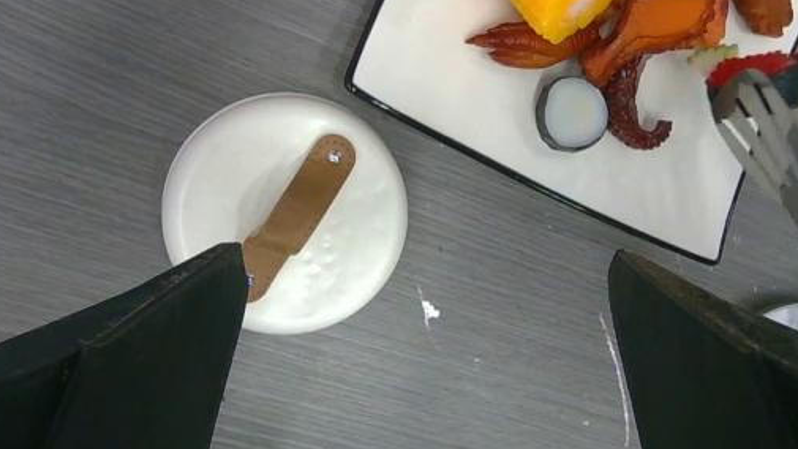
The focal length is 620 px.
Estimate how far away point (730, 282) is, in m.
0.356
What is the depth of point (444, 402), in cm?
31.8
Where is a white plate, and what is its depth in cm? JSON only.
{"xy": [672, 195], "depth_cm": 32.1}
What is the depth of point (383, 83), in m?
0.274
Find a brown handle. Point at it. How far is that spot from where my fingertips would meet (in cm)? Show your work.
Where the fingertips would meet: at (425, 259), depth ~ 14.9 cm
Brown handle: at (324, 171), depth ~ 26.3 cm
Ahead = object depth - fingertip depth = 26.3 - 14.9 = 11.4 cm
Right of the fingertips ~ -4.5 cm
Down from the fingertips ~ -2.4 cm
Distance = sqrt(ahead**2 + right**2 + down**2) = sqrt(11.4**2 + (-4.5)**2 + (-2.4)**2) = 12.5 cm
